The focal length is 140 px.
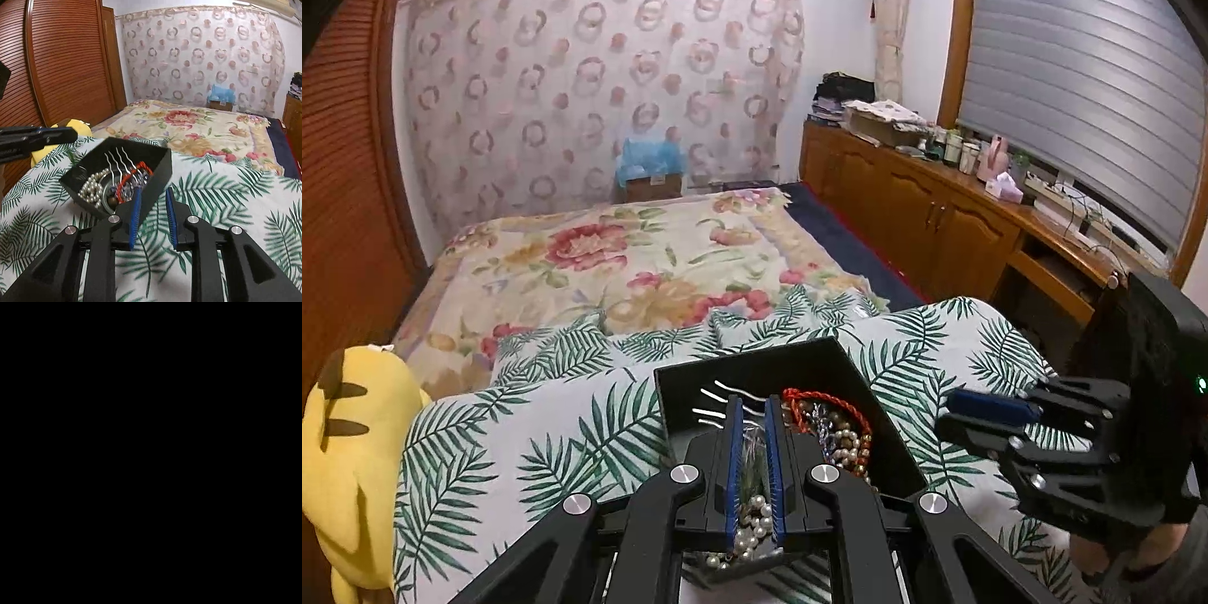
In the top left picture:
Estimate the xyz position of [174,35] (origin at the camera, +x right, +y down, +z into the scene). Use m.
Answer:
(0.306, -1.552, 1.449)

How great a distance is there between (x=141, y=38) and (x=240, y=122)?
1.788 metres

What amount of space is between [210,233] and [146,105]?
1368mm

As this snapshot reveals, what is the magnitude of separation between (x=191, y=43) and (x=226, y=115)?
117.1 centimetres

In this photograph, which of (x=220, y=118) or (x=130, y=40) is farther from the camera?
(x=130, y=40)

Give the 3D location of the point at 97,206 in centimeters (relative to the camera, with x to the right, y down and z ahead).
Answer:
(-8.0, 8.2, 19.2)

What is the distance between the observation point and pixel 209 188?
8.00 inches

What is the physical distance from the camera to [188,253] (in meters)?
0.131

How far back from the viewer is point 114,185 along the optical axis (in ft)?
0.636

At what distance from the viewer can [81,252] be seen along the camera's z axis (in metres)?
0.054

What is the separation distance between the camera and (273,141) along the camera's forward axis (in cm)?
71.4

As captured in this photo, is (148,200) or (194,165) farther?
(194,165)

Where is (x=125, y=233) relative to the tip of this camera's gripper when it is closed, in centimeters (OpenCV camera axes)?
(-1.7, 0.2, -6.2)

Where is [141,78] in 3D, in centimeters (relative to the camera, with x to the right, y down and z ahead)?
(-14.5, -111.6, 202.3)

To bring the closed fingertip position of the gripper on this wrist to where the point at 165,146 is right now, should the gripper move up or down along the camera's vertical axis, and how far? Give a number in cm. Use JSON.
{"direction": "up", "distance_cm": 6.7}

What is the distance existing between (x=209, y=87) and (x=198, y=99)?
0.800 ft

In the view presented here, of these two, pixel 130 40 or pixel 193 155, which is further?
pixel 130 40

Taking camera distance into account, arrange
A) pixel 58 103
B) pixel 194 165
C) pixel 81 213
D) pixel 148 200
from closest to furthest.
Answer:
1. pixel 148 200
2. pixel 81 213
3. pixel 194 165
4. pixel 58 103

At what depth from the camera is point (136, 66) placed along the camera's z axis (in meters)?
1.925

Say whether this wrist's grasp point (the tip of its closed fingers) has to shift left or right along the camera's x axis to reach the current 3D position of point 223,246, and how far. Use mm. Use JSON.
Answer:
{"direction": "right", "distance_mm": 38}

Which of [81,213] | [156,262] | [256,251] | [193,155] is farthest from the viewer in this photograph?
[193,155]

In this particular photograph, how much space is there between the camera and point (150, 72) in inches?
75.06

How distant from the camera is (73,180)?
205 mm

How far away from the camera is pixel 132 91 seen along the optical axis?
2216 millimetres

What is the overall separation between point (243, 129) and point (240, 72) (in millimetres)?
1105

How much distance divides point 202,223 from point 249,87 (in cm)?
202.5

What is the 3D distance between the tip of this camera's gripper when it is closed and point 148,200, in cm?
5.0
